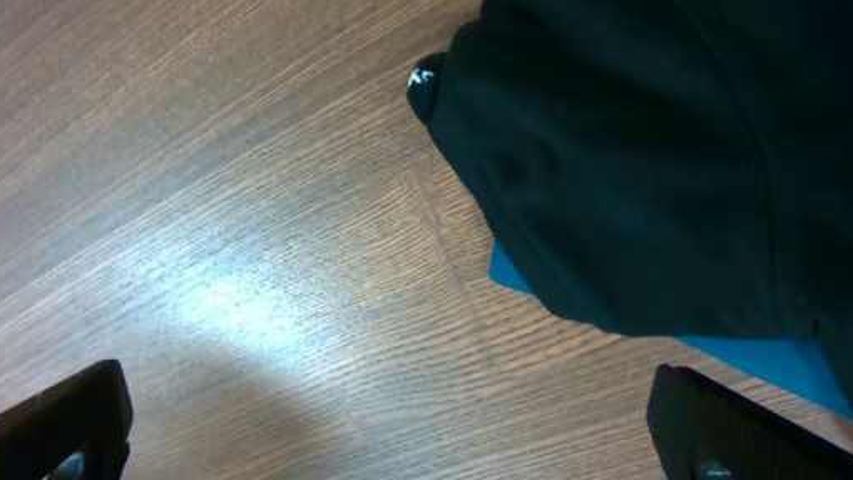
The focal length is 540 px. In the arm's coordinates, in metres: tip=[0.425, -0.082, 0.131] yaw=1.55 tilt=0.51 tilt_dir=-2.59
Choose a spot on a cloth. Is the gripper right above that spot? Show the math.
Cloth: at (780, 360)
Where the gripper would land: (497, 274)
Offset right in the image ≈ 0.102 m
Offset up in the image ≈ -0.026 m
Image right, in the arm's axes = (cos(yaw), sin(yaw)) = (cos(1.55), sin(1.55)) = (0.021, 1.000)
Image up, in the arm's axes = (-sin(yaw), cos(yaw)) = (-1.000, 0.021)
Move = offset right × image right + offset up × image up = 0.102 × (0.021, 1.000) + (-0.026) × (-1.000, 0.021) = (0.028, 0.101) m
New position = tip + move = (0.425, -0.082) + (0.028, 0.101) = (0.453, 0.019) m
Distance to move = √(0.028² + 0.101²) = 0.105 m
Lined up (within 0.02 m)? 0.105 ≥ 0.02, so no
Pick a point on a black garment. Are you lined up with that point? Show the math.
Black garment: at (676, 109)
Where the gripper would land: (497, 274)
Offset right in the image ≈ 0.064 m
Offset up in the image ≈ 0.063 m
Image right, in the arm's axes = (cos(yaw), sin(yaw)) = (cos(1.55), sin(1.55)) = (0.021, 1.000)
Image up, in the arm's axes = (-sin(yaw), cos(yaw)) = (-1.000, 0.021)
Move = offset right × image right + offset up × image up = 0.064 × (0.021, 1.000) + 0.063 × (-1.000, 0.021) = (-0.062, 0.065) m
New position = tip + move = (0.425, -0.082) + (-0.062, 0.065) = (0.363, -0.017) m
Distance to move = √((-0.062)² + 0.065²) = 0.090 m
Lined up (within 0.02 m)? 0.090 ≥ 0.02, so no
